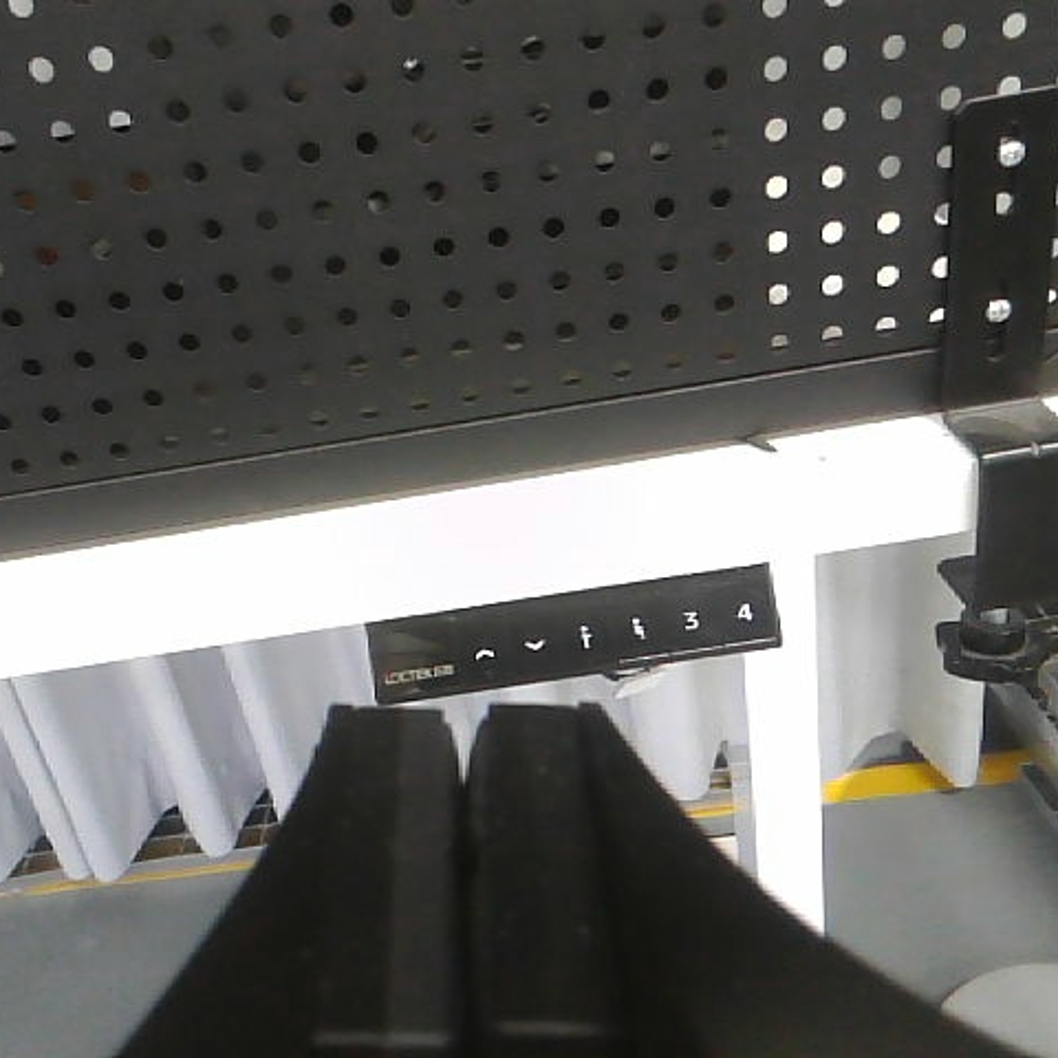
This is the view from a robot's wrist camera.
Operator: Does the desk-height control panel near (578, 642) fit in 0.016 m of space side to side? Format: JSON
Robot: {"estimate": false}
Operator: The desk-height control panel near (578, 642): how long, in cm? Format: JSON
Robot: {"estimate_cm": 12.7}
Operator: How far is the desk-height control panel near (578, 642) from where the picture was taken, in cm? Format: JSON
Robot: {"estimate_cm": 34.3}
